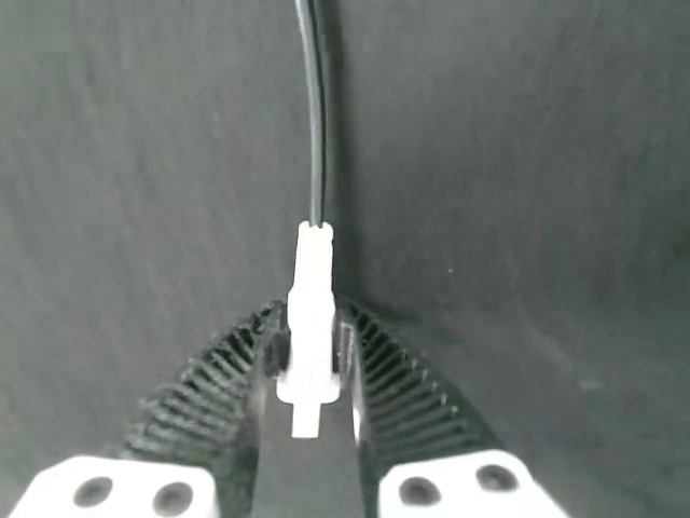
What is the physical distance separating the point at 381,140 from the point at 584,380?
7.5cm

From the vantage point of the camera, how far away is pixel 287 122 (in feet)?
0.341

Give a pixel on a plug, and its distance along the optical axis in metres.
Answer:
(308, 309), 0.112 metres

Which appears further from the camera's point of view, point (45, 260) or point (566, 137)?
point (45, 260)

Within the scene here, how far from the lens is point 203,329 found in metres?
0.124

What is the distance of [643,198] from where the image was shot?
10.1 centimetres

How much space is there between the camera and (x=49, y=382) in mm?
136

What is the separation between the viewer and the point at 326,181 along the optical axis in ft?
0.349

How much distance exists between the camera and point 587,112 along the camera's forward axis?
3.81 inches

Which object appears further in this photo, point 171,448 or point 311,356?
point 311,356

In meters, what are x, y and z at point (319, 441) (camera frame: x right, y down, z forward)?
(-0.005, 0.052, 0.133)

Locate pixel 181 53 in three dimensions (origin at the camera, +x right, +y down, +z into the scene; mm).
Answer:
(-32, -41, 101)

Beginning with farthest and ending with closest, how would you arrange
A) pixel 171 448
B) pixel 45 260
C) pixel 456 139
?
1. pixel 45 260
2. pixel 456 139
3. pixel 171 448

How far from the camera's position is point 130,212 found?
0.115 m

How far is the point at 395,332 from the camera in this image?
0.109 metres

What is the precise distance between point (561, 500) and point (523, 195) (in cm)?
8.6

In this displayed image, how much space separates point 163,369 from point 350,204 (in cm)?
6.8

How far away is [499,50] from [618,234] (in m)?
0.046
